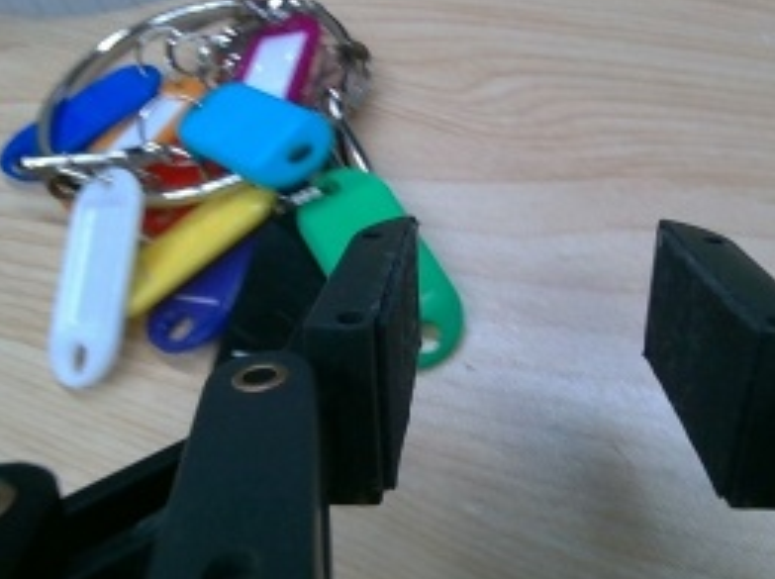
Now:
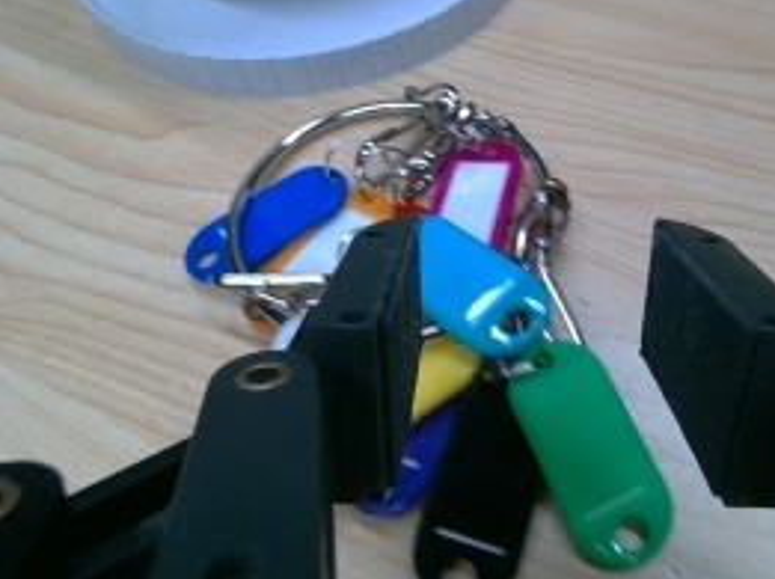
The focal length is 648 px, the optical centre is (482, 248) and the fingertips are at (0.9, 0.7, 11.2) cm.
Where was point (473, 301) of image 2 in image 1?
[266, 146]
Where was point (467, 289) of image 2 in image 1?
[261, 137]
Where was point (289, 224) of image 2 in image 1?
[103, 116]
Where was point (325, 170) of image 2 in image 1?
[139, 68]
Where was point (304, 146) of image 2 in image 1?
[123, 53]
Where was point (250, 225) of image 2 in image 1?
[64, 122]
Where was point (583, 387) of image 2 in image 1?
[370, 209]
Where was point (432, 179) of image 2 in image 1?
[239, 58]
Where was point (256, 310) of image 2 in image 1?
[59, 187]
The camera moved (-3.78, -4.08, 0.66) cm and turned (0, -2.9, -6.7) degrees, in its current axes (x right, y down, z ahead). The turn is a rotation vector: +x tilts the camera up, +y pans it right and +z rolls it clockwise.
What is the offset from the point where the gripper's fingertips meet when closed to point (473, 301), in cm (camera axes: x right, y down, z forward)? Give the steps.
Same point in image 1: (266, 146)
Lens distortion: small
Without the rotation = (266, 146) rotated by (0, 2.9, 6.7) degrees = (315, 125)
Shift in y = 125 - 301 = -176 px
Pixels from centre = 125 - 248 = -123 px
Depth = (focal length * move down - pixels from centre * move ahead) / shift = (648 * (-4.08) - (-123) * 0.66) / (-176) = (-2643.84 - (-81.18)) / (-176) = -2562.66 / (-176) = 14.6 cm
Right of the camera = (x - centre x) * depth / focal length = (473 - 482) * 14.6 / 648 = -0.2 cm
Down from the camera = (y - centre y) * depth / focal length = (301 - 248) * 14.6 / 648 = 1.2 cm
From the fingertips = (right, down, depth) - fingertips = (-0.2, 1.2, 14.6) - (0.9, 0.7, 11.2) = (-1.1, 0.5, 3.4) cm
If I closed now, would that point be between the fingertips? no
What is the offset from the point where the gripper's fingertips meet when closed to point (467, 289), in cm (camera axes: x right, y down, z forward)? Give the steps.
Same point in image 1: (261, 137)
Lens distortion: small
Without the rotation = (261, 137) rotated by (0, 2.9, 6.7) degrees = (311, 116)
Shift in y = 116 - 289 = -173 px
Pixels from centre = 116 - 248 = -132 px
Depth = (focal length * move down - pixels from centre * move ahead) / shift = (648 * (-4.08) - (-132) * 0.66) / (-173) = (-2643.84 - (-87.12)) / (-173) = -2556.72 / (-173) = 14.8 cm
Right of the camera = (x - centre x) * depth / focal length = (467 - 482) * 14.8 / 648 = -0.3 cm
Down from the camera = (y - centre y) * depth / focal length = (289 - 248) * 14.8 / 648 = 0.9 cm
From the fingertips = (right, down, depth) - fingertips = (-0.3, 0.9, 14.8) - (0.9, 0.7, 11.2) = (-1.2, 0.2, 3.6) cm
If I closed now, would that point be between the fingertips? no
